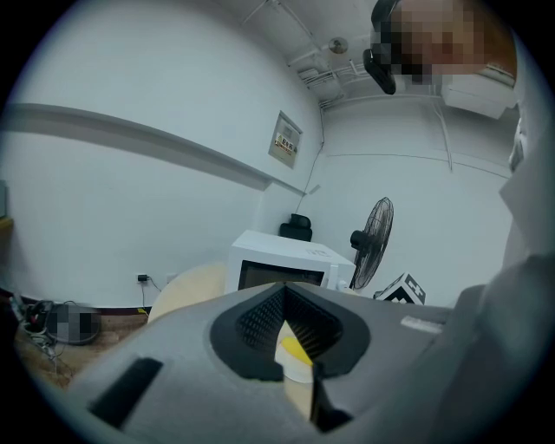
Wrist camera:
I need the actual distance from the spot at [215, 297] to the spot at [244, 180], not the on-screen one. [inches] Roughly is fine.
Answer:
~43 in
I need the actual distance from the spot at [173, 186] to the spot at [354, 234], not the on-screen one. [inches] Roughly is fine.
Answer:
~63 in
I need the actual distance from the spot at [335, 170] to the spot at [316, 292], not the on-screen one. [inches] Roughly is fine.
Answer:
~75 in
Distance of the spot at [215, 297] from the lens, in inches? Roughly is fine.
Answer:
~18 in
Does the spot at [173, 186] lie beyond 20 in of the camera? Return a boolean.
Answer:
True
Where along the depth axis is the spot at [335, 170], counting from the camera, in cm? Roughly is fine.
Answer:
~168 cm
